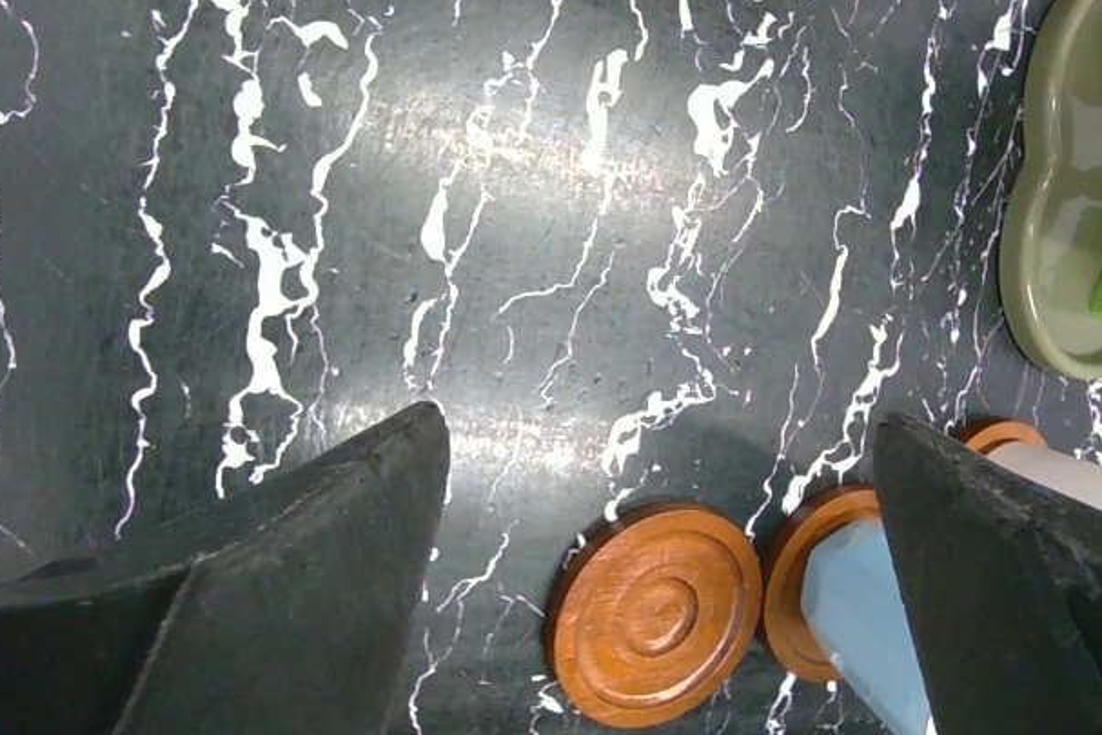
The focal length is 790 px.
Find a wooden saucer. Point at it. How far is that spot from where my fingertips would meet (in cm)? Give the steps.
Where the fingertips would meet: at (657, 415), depth ≈ 14.9 cm
Wooden saucer: at (654, 599), depth ≈ 37.2 cm
Ahead = object depth - fingertip depth = 37.2 - 14.9 = 22.3 cm
Right of the fingertips ≈ -0.5 cm
Down from the fingertips ≈ 11.4 cm
Distance = sqrt(ahead^2 + right^2 + down^2) = sqrt(22.3^2 + (-0.5)^2 + 11.4^2) = 25.0 cm
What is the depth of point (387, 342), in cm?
30.1
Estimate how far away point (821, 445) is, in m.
0.411
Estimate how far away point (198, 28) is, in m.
0.255
